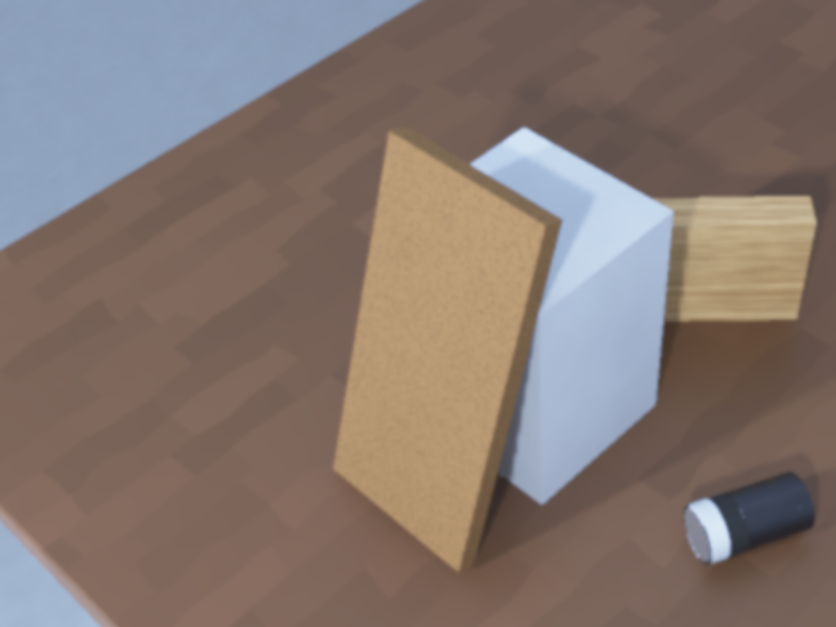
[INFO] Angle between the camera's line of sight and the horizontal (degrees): 46
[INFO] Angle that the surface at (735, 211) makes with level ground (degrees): 0
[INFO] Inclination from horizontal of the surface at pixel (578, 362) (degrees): 90
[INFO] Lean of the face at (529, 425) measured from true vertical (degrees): 0
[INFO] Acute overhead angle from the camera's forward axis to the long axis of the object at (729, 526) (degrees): 77
